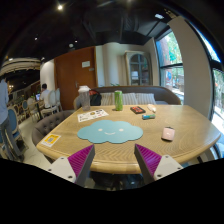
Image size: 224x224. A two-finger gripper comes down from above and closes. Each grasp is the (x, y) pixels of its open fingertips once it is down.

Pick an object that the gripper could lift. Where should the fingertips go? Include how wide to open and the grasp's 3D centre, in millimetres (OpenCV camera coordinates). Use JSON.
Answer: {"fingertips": [[160, 133], [175, 136]], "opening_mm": 79, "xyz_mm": [250, 104, 324]}

